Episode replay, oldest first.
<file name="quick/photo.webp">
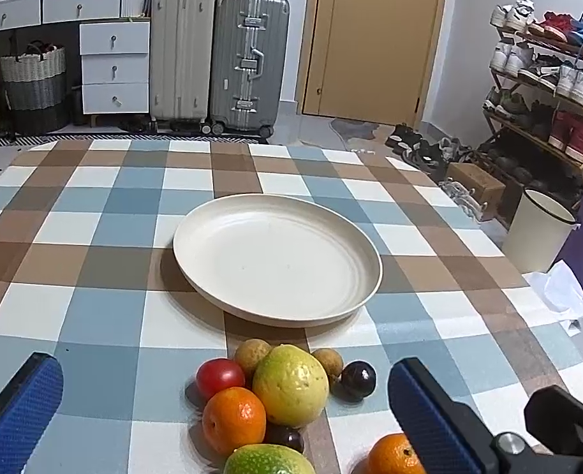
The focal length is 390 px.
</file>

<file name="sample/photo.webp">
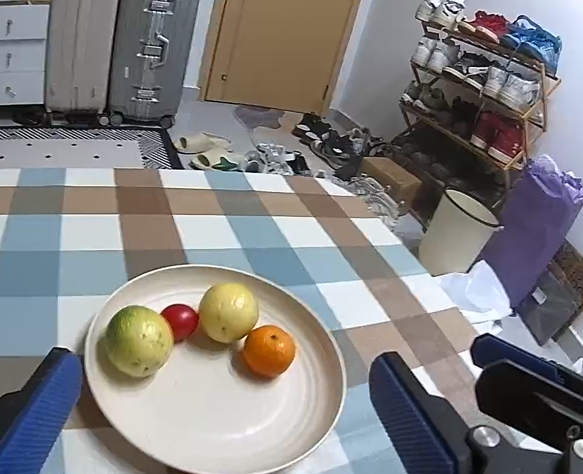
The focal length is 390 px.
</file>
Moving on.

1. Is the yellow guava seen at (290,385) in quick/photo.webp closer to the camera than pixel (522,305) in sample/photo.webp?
Yes.
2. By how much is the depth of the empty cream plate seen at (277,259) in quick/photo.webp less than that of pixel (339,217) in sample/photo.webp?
0.19 m.
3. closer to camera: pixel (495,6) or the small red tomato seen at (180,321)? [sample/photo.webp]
The small red tomato seen at (180,321).
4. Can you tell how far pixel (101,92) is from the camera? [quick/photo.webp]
1.70 m.
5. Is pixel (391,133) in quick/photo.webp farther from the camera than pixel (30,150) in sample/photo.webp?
Yes.
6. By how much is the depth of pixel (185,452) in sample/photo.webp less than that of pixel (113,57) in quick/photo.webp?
1.39 m.
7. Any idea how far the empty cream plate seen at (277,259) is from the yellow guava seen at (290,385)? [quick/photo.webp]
0.18 m.
